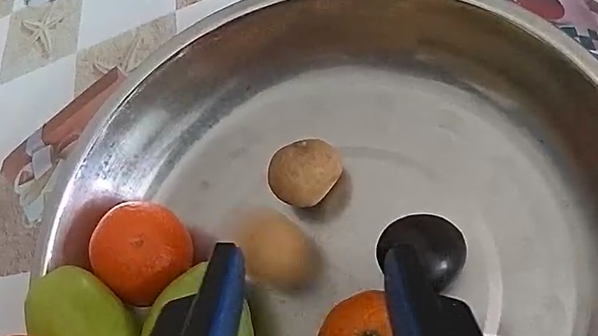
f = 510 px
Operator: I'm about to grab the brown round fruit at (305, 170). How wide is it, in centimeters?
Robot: 2.3 centimeters
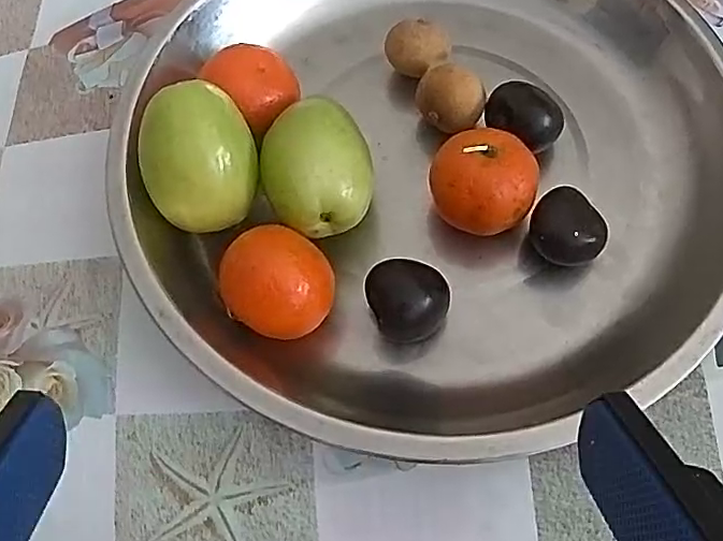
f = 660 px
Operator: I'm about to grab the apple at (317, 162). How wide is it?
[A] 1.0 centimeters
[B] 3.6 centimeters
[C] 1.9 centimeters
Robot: [B] 3.6 centimeters
